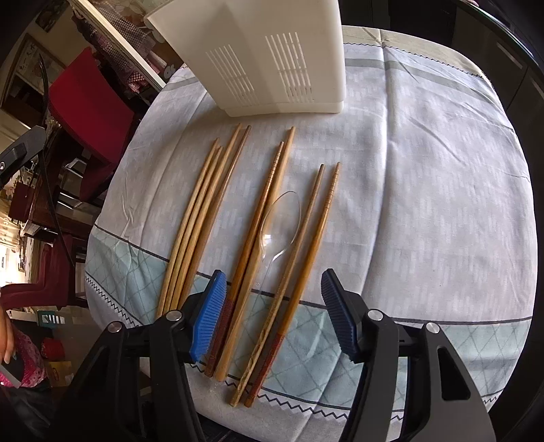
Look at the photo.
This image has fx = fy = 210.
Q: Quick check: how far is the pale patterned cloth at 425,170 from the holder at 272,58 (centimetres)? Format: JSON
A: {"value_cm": 15.8}
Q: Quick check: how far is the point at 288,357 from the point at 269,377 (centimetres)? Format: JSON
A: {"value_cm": 2.6}
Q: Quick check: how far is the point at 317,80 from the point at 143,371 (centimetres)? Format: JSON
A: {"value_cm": 35.0}
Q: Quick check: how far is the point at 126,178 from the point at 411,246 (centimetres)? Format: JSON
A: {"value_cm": 36.2}
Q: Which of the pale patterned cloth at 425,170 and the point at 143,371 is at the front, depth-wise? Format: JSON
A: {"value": "pale patterned cloth at 425,170"}
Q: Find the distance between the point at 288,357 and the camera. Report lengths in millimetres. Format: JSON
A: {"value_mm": 139}
